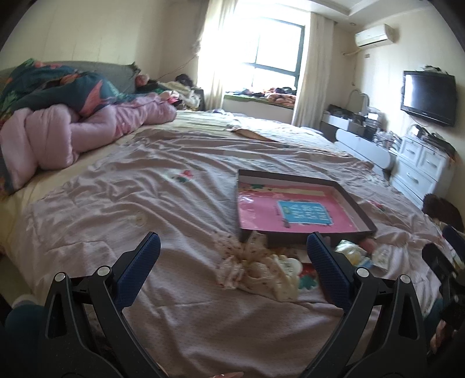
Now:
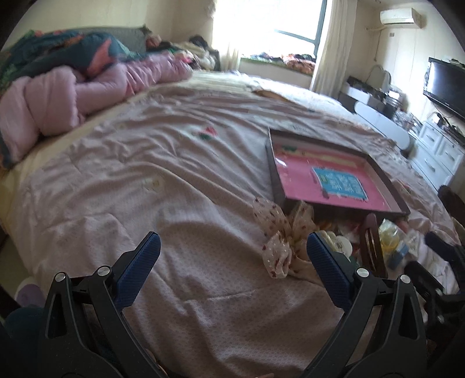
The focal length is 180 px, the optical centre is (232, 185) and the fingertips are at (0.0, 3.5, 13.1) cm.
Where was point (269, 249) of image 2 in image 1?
[221, 268]
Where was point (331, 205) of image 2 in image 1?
[290, 233]
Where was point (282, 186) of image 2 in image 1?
[239, 219]
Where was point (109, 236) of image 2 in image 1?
[102, 258]
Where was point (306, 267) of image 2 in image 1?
[256, 284]
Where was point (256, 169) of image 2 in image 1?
[223, 206]
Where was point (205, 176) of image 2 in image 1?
[178, 213]
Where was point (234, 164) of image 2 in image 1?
[204, 202]
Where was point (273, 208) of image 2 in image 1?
[228, 237]
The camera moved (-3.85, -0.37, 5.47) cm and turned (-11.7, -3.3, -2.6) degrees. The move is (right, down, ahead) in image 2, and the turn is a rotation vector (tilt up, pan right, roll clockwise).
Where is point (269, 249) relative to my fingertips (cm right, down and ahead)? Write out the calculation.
In image 1: (221, 268)
Lens distortion: too large to triangulate
Depth ≈ 15.6 cm
Right of the camera ≈ 3.5 cm
Down from the camera ≈ 5.9 cm
Offset = (right, down, depth) - fingertips = (3.5, 5.9, 15.6) - (0.0, 3.5, 13.1) = (3.5, 2.4, 2.5) cm
If I closed now, would that point be between the fingertips? no
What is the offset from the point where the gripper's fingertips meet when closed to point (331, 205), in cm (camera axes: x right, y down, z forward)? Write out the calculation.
In image 1: (290, 233)
Lens distortion: too large to triangulate
Depth ≈ 21.2 cm
Right of the camera ≈ 13.2 cm
Down from the camera ≈ 2.7 cm
Offset = (right, down, depth) - fingertips = (13.2, 2.7, 21.2) - (0.0, 3.5, 13.1) = (13.2, -0.8, 8.1) cm
If I closed now, would that point be between the fingertips? no
